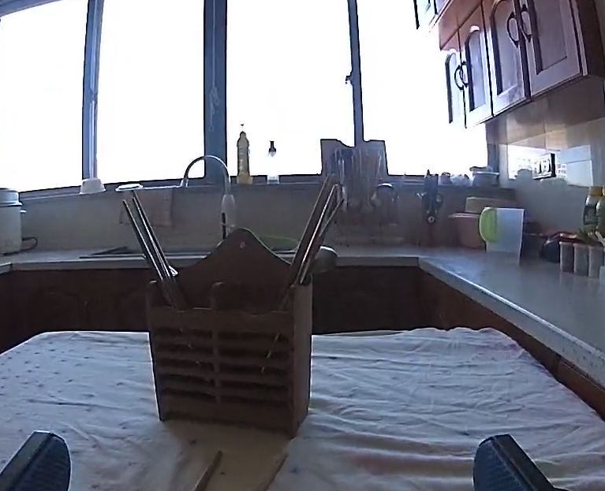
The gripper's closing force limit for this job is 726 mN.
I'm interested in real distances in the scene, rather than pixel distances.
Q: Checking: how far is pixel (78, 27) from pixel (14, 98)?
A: approximately 1.7 ft
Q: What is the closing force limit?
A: 726 mN
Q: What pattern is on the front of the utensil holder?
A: It has rows of horizontal slats with gaps between them.
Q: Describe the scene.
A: A kitchen is seen from a cloth-covered table, with a slatted holder of chopsticks and utensils standing in the middle. Behind it are a counter with a sink and faucet, bottles and other kitchen items, under large bright windows. Cabinets hang at the upper right, and two dark gripper tips show at the bottom corners.
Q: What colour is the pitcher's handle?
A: Light green
